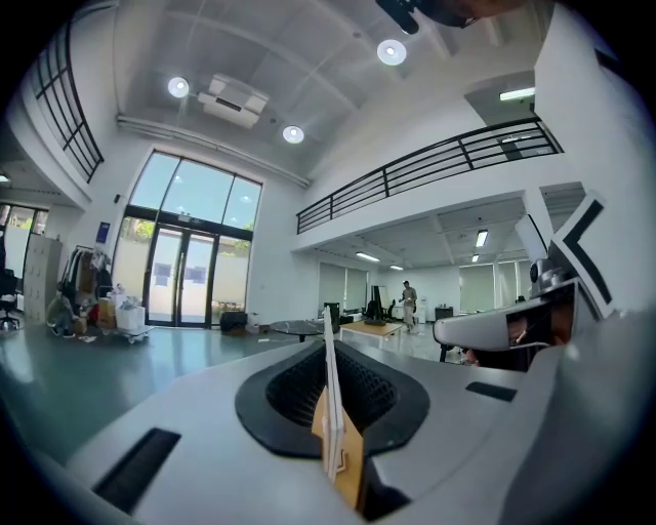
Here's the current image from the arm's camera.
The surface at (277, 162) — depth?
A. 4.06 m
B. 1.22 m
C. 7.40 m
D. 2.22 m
A.
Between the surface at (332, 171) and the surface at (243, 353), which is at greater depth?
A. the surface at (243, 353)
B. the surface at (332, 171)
B.
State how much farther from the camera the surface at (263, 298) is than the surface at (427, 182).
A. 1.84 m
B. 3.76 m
A.
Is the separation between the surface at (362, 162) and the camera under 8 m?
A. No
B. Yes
B.
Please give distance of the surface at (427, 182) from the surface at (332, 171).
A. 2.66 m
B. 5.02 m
A.
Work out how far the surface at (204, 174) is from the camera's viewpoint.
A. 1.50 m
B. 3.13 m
B.
